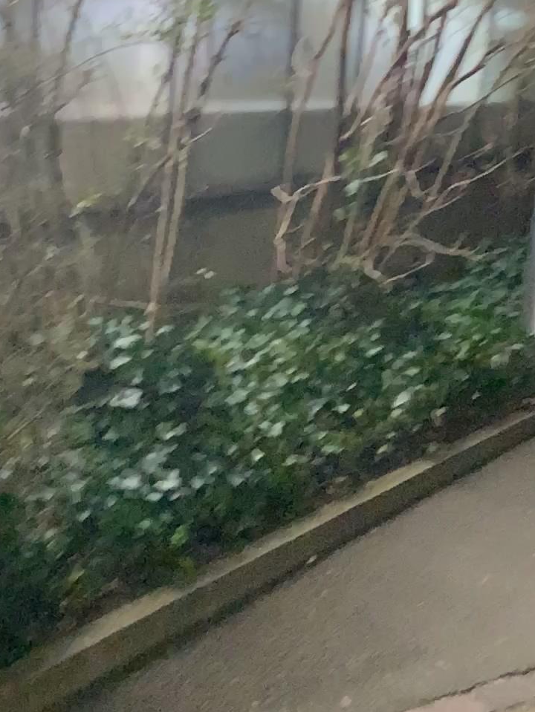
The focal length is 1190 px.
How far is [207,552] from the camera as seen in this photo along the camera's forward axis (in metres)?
3.46

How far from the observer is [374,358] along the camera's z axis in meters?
4.73

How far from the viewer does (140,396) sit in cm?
362

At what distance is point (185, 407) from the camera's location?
12.2ft

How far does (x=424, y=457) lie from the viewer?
175 inches

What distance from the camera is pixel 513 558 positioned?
151 inches

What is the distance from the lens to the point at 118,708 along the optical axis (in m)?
2.75

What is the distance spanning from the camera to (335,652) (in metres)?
3.13

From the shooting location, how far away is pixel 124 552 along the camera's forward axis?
322 cm
